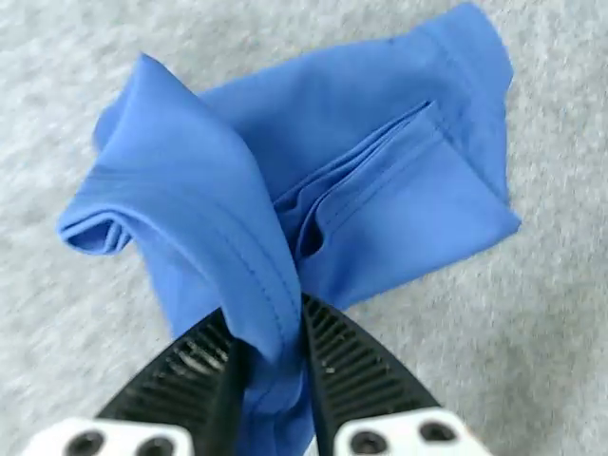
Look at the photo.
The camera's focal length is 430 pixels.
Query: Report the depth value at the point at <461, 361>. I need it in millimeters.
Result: The depth is 246 mm.
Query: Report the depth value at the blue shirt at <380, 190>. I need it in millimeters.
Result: The depth is 217 mm.
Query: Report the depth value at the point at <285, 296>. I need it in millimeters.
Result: The depth is 120 mm.
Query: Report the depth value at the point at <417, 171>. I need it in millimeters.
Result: The depth is 219 mm.
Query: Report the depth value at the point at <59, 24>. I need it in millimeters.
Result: The depth is 207 mm.
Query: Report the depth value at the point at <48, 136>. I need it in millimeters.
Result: The depth is 209 mm.
